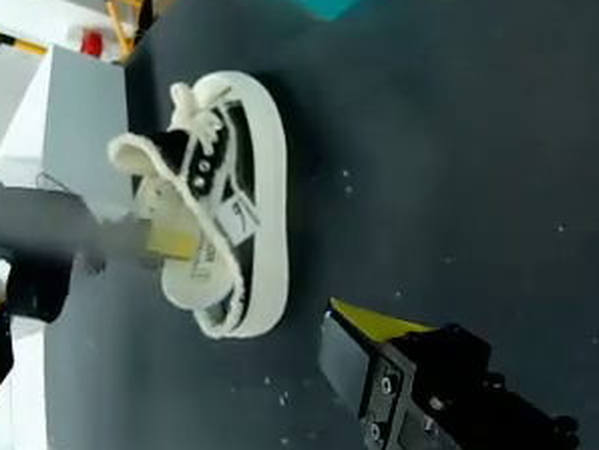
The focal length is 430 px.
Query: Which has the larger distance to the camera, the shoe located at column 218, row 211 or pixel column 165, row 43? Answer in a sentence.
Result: I'd go with pixel column 165, row 43.
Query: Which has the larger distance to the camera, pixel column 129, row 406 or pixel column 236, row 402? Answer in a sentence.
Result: I'd go with pixel column 129, row 406.
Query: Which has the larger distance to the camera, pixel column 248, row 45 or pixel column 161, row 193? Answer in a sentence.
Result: I'd go with pixel column 248, row 45.
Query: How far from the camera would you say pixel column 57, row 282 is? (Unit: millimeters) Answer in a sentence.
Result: It's about 315 millimeters away.
